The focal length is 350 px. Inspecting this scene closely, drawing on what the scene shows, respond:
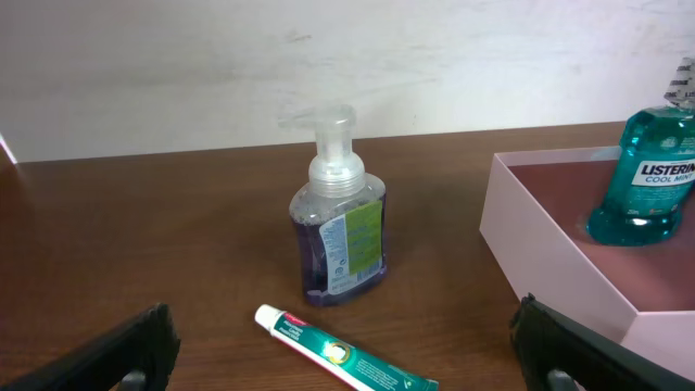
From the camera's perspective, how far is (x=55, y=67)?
0.529 metres

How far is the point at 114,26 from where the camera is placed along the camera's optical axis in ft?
1.658

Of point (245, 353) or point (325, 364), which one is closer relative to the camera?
point (325, 364)

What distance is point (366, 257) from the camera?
11.61 inches

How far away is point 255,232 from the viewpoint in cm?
40.2

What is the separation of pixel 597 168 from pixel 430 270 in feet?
0.621

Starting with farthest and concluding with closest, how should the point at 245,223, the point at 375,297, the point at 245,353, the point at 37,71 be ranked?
the point at 37,71 → the point at 245,223 → the point at 375,297 → the point at 245,353

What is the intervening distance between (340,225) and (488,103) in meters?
0.454

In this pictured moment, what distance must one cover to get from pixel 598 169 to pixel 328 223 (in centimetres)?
27.3

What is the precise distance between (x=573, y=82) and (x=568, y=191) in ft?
1.107

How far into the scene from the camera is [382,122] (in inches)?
23.87

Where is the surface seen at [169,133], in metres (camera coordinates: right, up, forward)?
(-0.302, 0.106, 0.592)

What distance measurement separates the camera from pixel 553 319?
3.09 inches

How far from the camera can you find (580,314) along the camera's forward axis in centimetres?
21.7

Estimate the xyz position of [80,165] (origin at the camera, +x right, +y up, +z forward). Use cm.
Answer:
(-44.7, 5.1, 58.3)

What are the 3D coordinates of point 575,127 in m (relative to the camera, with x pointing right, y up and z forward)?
(0.396, 0.120, 0.612)

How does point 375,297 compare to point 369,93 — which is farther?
point 369,93

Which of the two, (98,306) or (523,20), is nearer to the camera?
(98,306)

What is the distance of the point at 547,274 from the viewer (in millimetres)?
252

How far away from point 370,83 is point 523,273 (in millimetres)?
389

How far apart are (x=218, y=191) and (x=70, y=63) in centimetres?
31.3

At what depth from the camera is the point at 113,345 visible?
0.071m

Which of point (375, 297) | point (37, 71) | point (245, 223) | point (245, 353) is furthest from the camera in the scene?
point (37, 71)
